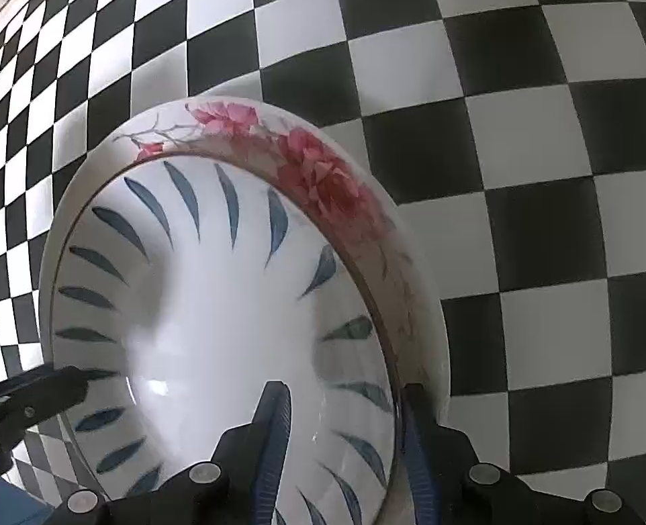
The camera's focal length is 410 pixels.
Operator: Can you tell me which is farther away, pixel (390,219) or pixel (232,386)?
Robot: Pixel (232,386).
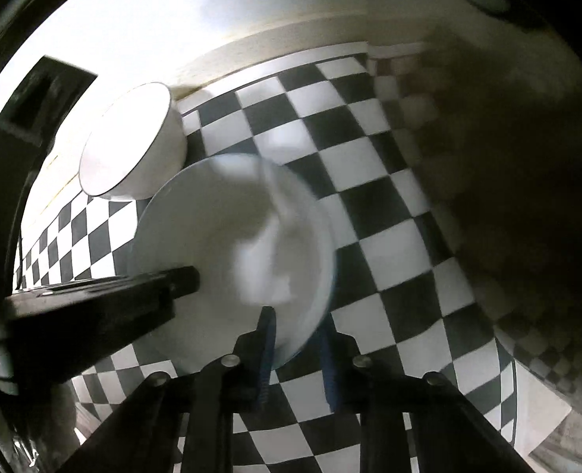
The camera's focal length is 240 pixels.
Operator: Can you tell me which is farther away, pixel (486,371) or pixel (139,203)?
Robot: Pixel (139,203).
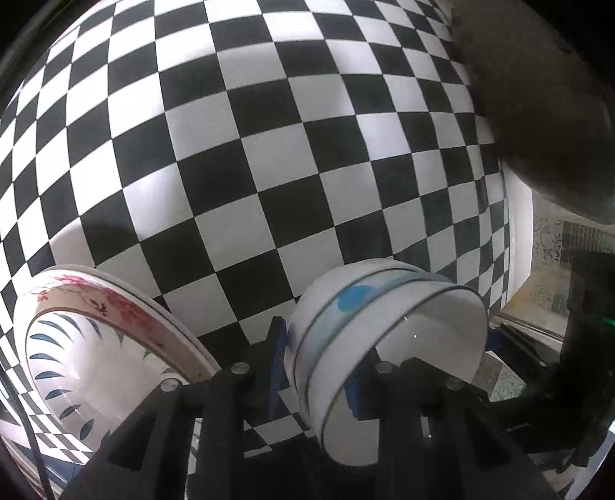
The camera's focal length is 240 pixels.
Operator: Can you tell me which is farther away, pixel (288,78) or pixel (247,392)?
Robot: Pixel (288,78).
